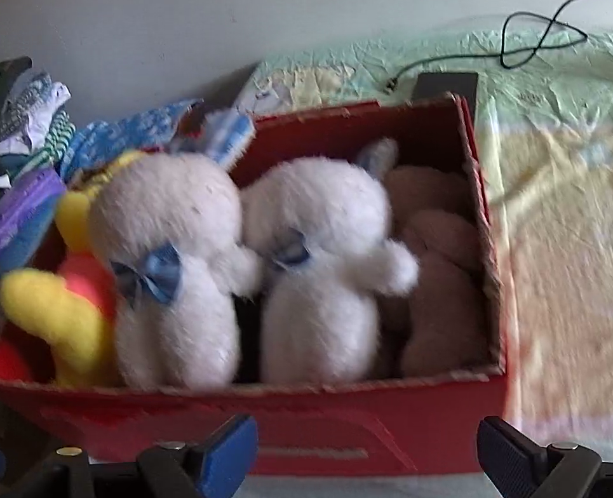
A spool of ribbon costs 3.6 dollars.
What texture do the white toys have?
Soft and fuzzy
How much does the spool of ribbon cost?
The spool of ribbon costs 3.6 dollars.
Estimate the distance between the camera and point (x=593, y=256). [millimeters]
313
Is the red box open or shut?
The red box is open at the top.
Could you estimate how far point (x=406, y=375) is from the camera? [millimeters]
196
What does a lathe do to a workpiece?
A lathe spins a workpiece so that a cutting tool can shape it.
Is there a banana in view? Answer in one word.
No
